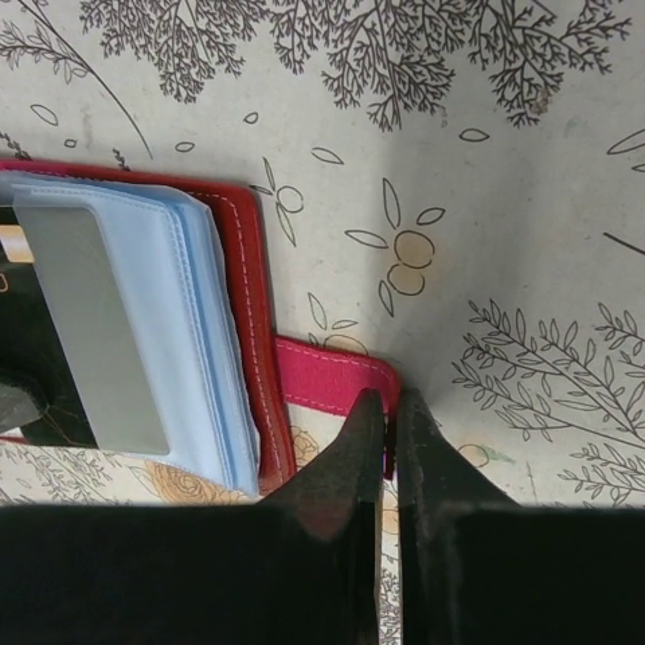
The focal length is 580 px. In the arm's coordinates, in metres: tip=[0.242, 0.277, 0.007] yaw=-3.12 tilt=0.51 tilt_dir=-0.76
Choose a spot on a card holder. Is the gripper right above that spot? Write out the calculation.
Card holder: at (312, 376)
Going straight down, the gripper lands at: (397, 392)
Gap right in the image: about -0.023 m
Gap up in the image: about 0.000 m
Image right, in the arm's axes = (cos(yaw), sin(yaw)) = (cos(-3.12), sin(-3.12)) = (-1.000, -0.022)
Image up, in the arm's axes = (-sin(yaw), cos(yaw)) = (0.022, -1.000)
Move = gap right * image right + gap up * image up = -0.023 * (-1.000, -0.022) + 0.000 * (0.022, -1.000) = (0.023, 0.001) m
Goal = tip + move = (0.242, 0.277) + (0.023, 0.001) = (0.265, 0.278) m
Length of the move = sqrt(0.023^2 + 0.001^2) = 0.023 m
Lined up (within 0.02 m)? 0.023 >= 0.02, so no
